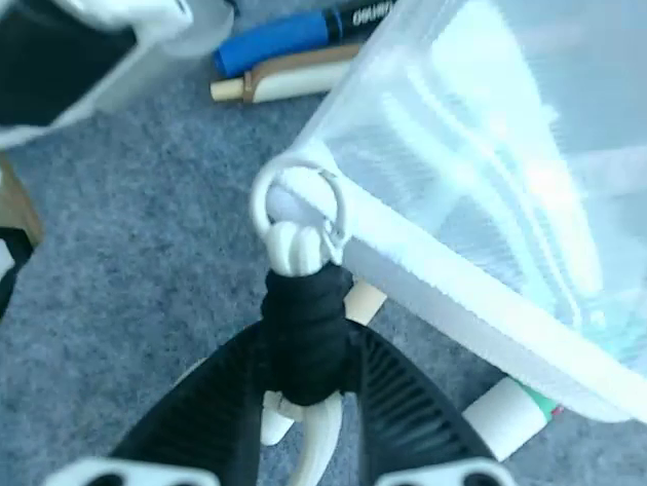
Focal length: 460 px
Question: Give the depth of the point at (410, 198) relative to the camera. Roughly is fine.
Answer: ~0.17 metres.

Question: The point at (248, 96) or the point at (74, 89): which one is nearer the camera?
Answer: The point at (74, 89).

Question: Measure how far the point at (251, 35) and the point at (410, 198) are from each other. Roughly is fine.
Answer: ~0.08 metres.

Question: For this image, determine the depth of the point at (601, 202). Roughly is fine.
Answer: ~0.17 metres.

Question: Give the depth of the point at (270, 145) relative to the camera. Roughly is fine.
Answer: ~0.17 metres.

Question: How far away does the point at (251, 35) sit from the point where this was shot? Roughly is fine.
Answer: ~0.16 metres.

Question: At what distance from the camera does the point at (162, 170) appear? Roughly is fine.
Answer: ~0.17 metres.

